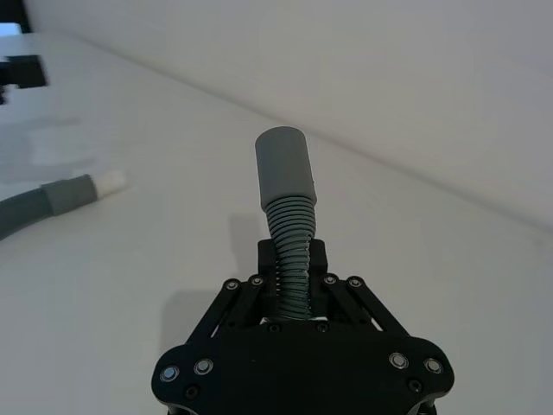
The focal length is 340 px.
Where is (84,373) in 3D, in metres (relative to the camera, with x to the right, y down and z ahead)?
(-0.140, 0.120, 0.242)

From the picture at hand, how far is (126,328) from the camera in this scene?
10.50 inches

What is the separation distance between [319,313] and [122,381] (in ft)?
0.581

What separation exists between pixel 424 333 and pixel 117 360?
0.864 feet

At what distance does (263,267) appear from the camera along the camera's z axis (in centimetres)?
16.2

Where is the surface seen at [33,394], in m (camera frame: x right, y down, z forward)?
(-0.166, 0.127, 0.229)

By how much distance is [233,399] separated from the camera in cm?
9.6

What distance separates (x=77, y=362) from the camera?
9.66 inches

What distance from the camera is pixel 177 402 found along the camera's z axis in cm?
9.7

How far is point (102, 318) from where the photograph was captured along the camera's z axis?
0.269m

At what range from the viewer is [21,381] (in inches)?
9.15

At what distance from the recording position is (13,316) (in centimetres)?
25.8

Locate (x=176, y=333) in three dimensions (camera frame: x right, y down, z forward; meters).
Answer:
(-0.082, 0.101, 0.272)

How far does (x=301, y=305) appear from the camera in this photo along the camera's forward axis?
15.7cm
